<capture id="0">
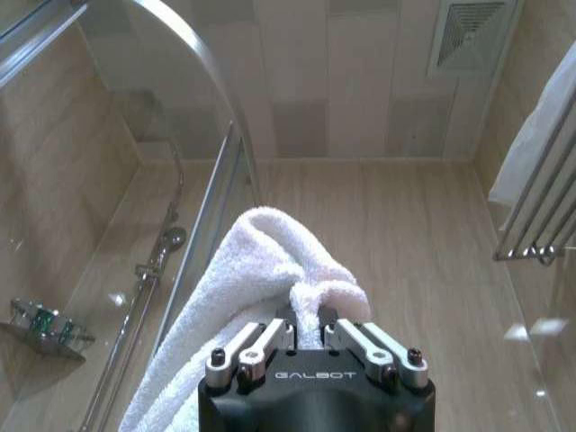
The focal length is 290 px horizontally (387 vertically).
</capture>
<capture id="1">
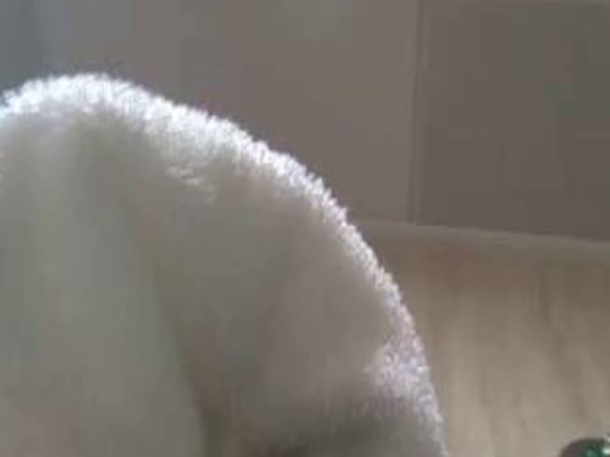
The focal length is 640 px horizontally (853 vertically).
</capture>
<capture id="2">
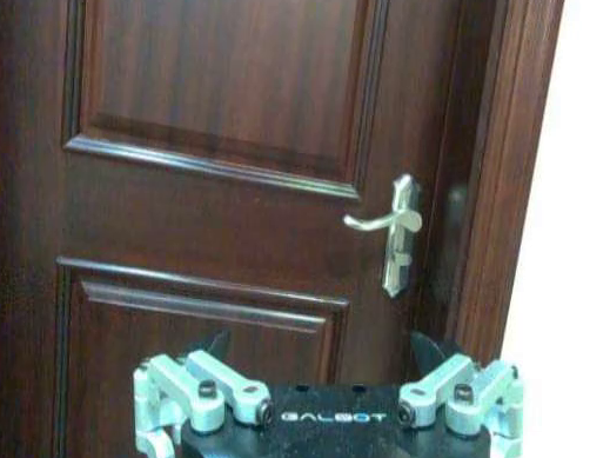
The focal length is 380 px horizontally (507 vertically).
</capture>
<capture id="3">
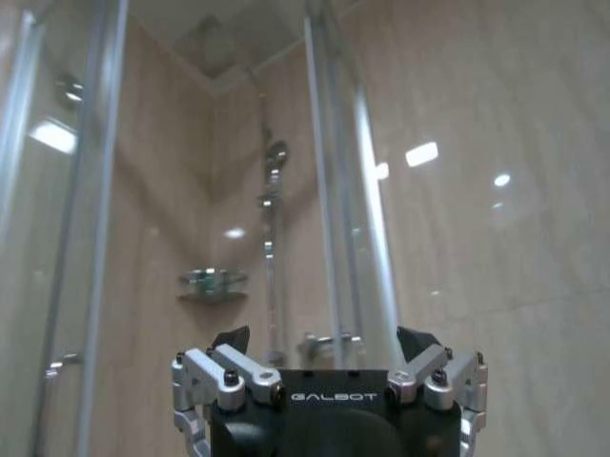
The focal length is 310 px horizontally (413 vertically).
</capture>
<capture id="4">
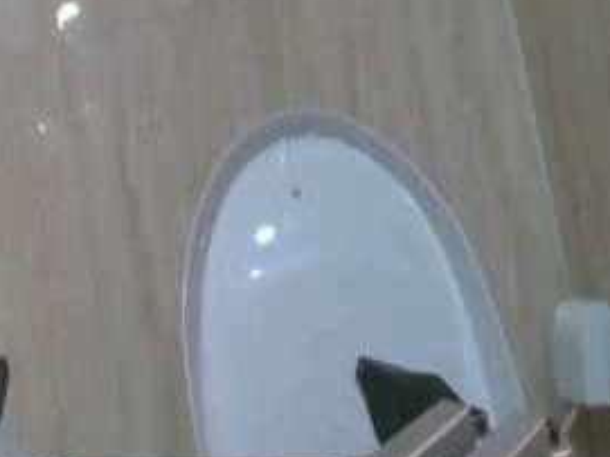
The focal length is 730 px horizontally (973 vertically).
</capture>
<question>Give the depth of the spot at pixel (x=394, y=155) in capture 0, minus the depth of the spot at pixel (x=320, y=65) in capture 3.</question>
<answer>0.61 metres.</answer>
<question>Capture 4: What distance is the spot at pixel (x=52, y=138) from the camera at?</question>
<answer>Roughly 1.17 metres.</answer>
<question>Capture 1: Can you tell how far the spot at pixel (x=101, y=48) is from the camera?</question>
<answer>Roughly 1.08 metres.</answer>
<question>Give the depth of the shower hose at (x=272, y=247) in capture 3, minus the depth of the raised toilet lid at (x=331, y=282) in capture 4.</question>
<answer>0.42 metres.</answer>
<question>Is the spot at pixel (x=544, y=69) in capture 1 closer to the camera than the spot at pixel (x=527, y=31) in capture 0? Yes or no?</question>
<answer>Yes.</answer>
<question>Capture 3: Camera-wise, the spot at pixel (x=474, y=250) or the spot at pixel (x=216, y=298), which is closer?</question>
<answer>The spot at pixel (x=474, y=250).</answer>
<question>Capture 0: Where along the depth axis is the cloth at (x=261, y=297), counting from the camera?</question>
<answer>Roughly 0.23 metres.</answer>
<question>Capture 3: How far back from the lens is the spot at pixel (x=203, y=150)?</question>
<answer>Roughly 1.67 metres.</answer>
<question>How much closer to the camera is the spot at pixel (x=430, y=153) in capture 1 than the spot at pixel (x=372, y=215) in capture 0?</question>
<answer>0.42 metres.</answer>
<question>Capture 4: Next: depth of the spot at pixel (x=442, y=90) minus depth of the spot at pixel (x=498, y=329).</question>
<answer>Roughly 0.37 metres.</answer>
